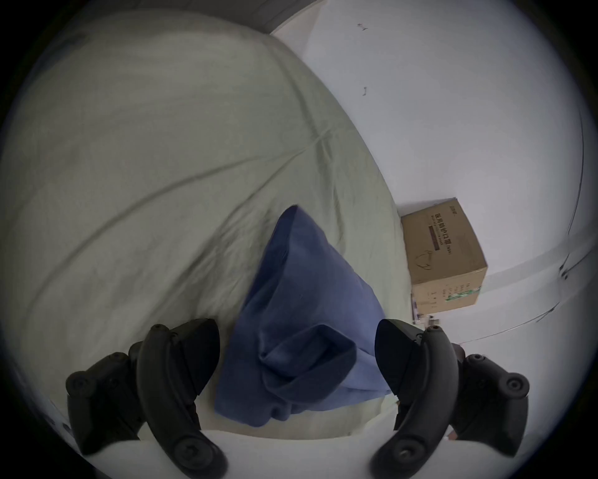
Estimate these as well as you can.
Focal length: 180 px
pixel [444, 157] camera depth = 78.2 centimetres
pixel [245, 200] camera depth = 13.8 centimetres
pixel [226, 167] camera depth = 13.0 centimetres
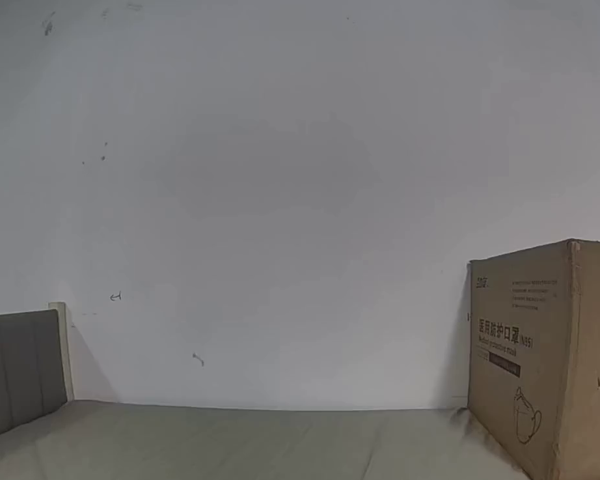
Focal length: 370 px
pixel [202, 265] camera depth = 124.4 centimetres
pixel [597, 154] camera depth = 110.4 centimetres
pixel [236, 230] camera depth = 124.7 centimetres
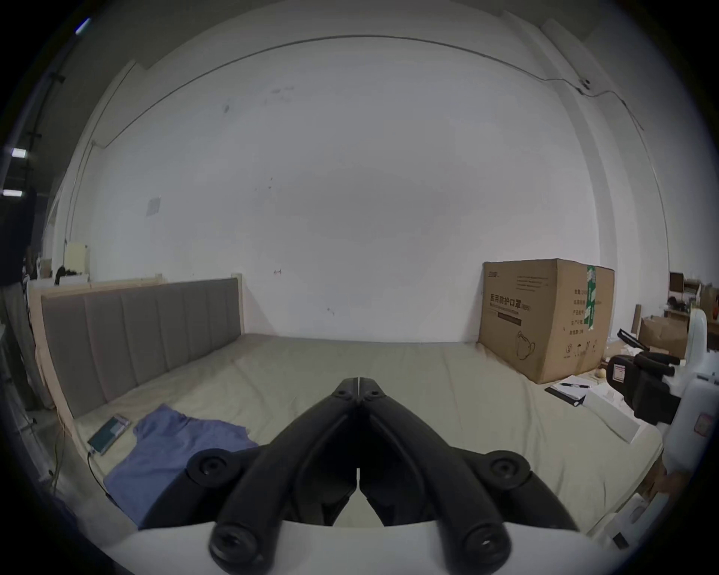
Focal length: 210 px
pixel [482, 415] camera depth = 48.2 centimetres
pixel [458, 129] camera depth = 108.2 centimetres
pixel [534, 192] camera depth = 107.5 centimetres
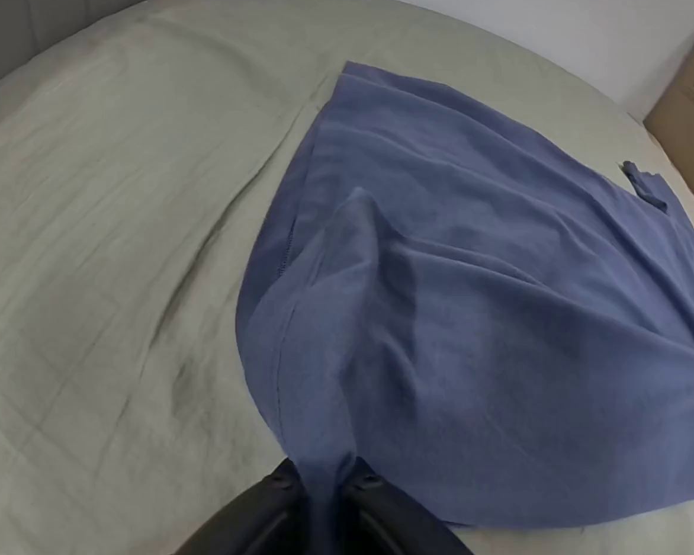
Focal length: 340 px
pixel [400, 460] camera depth = 11.8 centimetres
pixel [203, 39] camera depth = 32.6 centimetres
pixel [125, 199] camera depth = 17.0 centimetres
